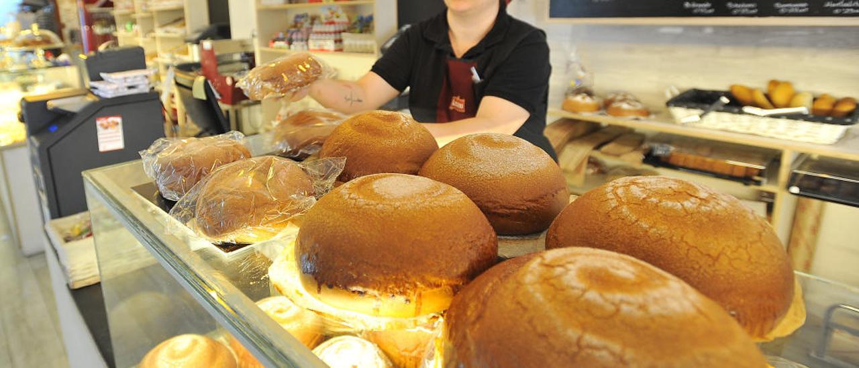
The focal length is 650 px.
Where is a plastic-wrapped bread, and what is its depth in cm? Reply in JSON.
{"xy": [190, 161], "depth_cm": 107.6}
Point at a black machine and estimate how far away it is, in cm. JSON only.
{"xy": [88, 131], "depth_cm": 219.8}
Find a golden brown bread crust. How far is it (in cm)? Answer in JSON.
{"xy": [688, 242], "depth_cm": 64.8}
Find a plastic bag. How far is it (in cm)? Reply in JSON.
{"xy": [254, 197], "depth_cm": 92.2}
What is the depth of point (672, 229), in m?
0.659
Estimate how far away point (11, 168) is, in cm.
321.0
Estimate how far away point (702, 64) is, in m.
2.939
